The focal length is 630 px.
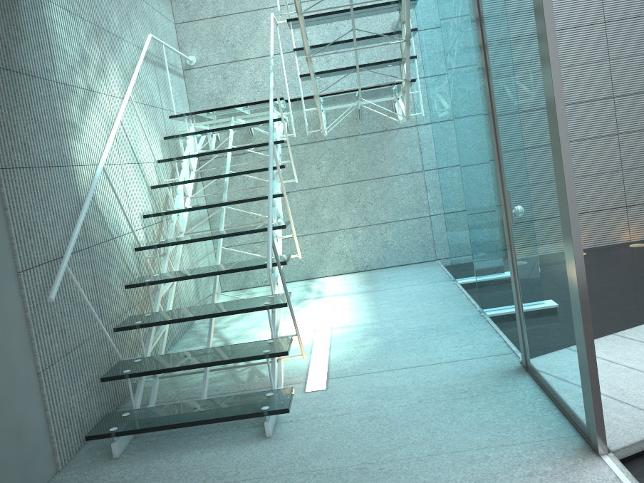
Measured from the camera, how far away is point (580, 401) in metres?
2.14

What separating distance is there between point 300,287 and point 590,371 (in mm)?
3613

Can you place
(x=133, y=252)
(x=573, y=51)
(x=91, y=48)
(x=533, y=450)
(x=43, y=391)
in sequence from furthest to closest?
1. (x=573, y=51)
2. (x=133, y=252)
3. (x=91, y=48)
4. (x=43, y=391)
5. (x=533, y=450)

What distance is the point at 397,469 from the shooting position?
2.13 meters

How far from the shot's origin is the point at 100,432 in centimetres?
259

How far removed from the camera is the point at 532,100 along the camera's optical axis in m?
2.11

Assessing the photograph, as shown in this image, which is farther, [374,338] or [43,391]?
[374,338]

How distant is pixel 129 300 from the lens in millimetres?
3521

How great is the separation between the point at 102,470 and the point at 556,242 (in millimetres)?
1893

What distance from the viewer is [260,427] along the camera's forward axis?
104 inches

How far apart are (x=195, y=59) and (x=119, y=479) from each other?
13.1ft

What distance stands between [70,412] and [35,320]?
0.44 m

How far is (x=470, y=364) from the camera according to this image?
2988 mm

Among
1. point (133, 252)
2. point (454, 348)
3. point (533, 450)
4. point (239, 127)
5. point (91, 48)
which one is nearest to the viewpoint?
point (533, 450)

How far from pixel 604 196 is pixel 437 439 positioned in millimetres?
3824

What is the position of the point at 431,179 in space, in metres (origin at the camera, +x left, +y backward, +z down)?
(-0.88, -5.08, -0.50)

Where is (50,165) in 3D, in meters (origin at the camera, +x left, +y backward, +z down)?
(1.21, -2.81, -0.34)

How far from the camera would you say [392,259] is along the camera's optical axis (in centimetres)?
568

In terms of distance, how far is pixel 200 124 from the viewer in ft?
15.4

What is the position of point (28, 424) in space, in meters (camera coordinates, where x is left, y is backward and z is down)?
(1.09, -2.39, 0.68)

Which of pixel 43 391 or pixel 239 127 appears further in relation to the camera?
pixel 239 127

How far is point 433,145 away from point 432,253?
51.5 inches

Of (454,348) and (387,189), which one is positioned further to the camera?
(387,189)
